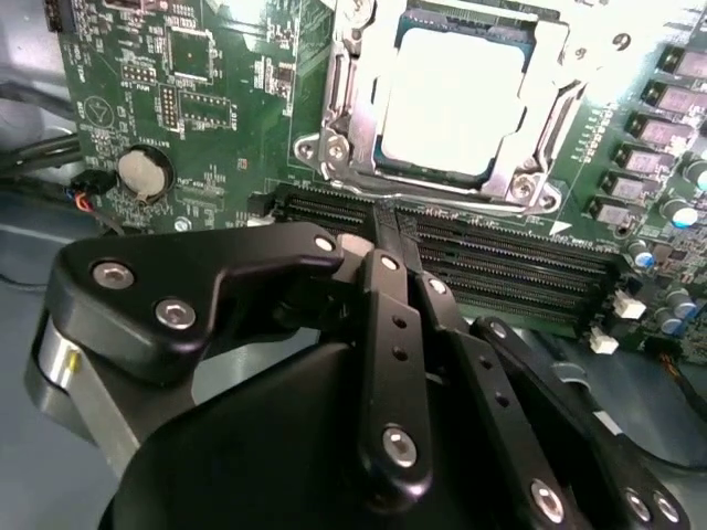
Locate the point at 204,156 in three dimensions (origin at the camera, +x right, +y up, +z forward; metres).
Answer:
(-0.059, 0.043, 0.176)

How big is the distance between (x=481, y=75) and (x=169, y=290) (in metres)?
0.116

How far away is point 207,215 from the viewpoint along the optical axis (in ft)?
0.631

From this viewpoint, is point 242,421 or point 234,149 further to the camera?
point 234,149

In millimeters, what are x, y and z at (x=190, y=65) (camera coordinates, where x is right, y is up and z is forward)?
(-58, 71, 157)

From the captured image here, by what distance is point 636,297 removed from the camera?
163 millimetres

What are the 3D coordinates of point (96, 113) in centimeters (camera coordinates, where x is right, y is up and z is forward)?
(-10.2, 6.0, 17.3)

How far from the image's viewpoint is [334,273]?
4.36 inches

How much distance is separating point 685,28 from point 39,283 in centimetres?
24.6

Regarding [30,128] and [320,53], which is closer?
[320,53]

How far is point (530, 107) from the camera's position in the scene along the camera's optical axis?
14.3 centimetres

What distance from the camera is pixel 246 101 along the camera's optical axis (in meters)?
0.161

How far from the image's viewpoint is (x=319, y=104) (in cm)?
15.8

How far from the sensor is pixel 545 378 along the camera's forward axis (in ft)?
0.342

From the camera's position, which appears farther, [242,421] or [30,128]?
[30,128]

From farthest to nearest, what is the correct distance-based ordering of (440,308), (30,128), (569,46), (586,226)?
(30,128) > (586,226) > (569,46) > (440,308)

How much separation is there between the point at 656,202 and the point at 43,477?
0.219 meters

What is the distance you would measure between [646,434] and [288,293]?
0.150 m

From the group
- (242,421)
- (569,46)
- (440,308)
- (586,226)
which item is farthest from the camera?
(586,226)

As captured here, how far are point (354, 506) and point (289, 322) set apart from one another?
5.3 cm

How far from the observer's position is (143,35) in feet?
0.505

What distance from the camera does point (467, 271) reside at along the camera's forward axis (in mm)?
186

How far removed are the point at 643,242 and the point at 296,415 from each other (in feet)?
0.528
